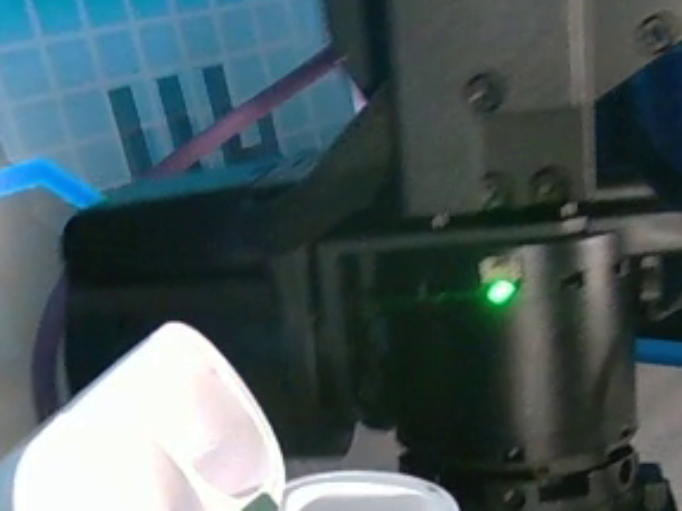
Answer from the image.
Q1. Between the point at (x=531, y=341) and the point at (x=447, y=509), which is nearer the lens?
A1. The point at (x=447, y=509) is in front.

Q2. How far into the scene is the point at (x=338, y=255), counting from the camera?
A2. Approximately 19.5 centimetres.

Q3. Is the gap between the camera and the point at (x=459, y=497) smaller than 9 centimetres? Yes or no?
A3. No.

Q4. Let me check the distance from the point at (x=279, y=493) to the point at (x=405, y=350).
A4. About 10.5 centimetres.

